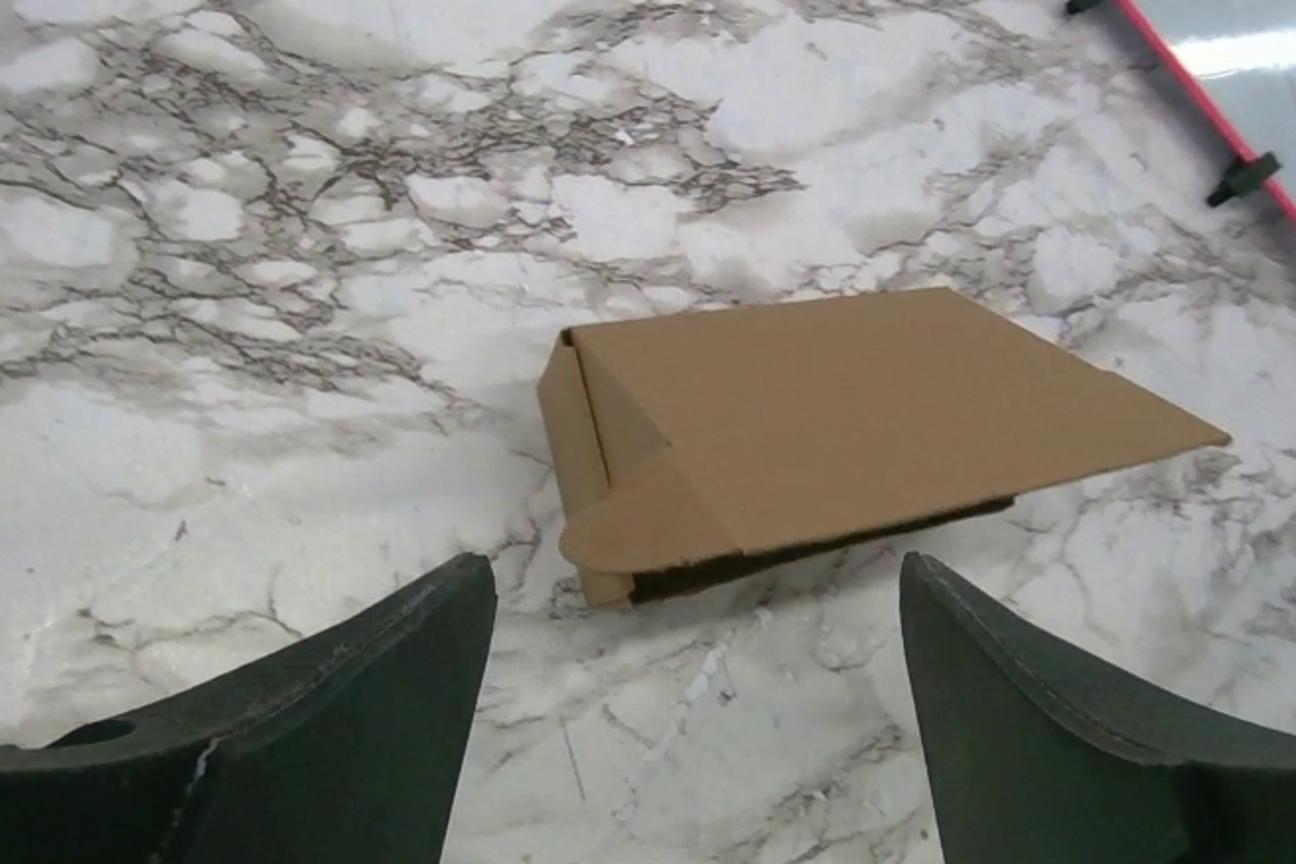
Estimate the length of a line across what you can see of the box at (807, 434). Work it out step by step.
True size ≈ 20.5 cm
Edge pixels: (558, 471), (1135, 386)
Size in the image = √((1135 − 558)² + (471 − 386)²) = 583 px
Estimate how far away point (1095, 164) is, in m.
0.511
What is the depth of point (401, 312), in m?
0.330
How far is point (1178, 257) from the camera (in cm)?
52.1
